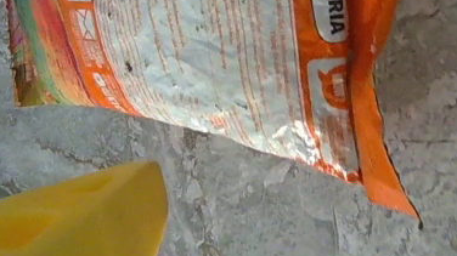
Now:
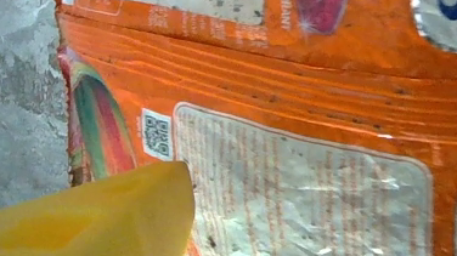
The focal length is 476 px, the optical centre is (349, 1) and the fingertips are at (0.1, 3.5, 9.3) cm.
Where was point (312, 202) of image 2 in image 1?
out of view
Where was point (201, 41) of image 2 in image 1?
out of view
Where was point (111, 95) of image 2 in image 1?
out of view
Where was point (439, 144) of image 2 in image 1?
out of view
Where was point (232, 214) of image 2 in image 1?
[141, 28]
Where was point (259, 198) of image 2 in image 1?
[159, 2]
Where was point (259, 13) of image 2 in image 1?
out of view
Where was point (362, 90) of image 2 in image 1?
out of view
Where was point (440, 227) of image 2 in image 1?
out of view
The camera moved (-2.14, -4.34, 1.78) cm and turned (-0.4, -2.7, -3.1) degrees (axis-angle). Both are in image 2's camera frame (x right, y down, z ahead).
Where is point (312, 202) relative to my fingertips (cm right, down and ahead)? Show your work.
Same point in image 1: out of view, so can't triangulate
Depth ≈ 9.1 cm
Right of the camera = (x − centre x) × depth ÷ focal length = (312 − 349) × 9.1 ÷ 476 = -0.7 cm
Down from the camera = (y − centre y) × depth ÷ focal length = (202 − 1) × 9.1 ÷ 476 = 3.8 cm
Offset = (right, down, depth) − fingertips = (-0.7, 3.8, 9.1) − (0.1, 3.5, 9.3) = (-0.8, 0.3, -0.2) cm
If I closed now, would that point be between the fingertips? yes
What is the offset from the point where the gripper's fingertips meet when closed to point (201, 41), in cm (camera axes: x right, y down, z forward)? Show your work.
Same point in image 1: out of view, so can't triangulate
Depth ≈ 10.3 cm
Right of the camera = (x − centre x) × depth ÷ focal length = (201 − 349) × 10.3 ÷ 476 = -3.2 cm
Down from the camera = (y − centre y) × depth ÷ focal length = (41 − 1) × 10.3 ÷ 476 = 0.9 cm
Offset = (right, down, depth) − fingertips = (-3.2, 0.9, 10.3) − (0.1, 3.5, 9.3) = (-3.3, -2.6, 1.0) cm
If I closed now, would that point be between the fingertips? no
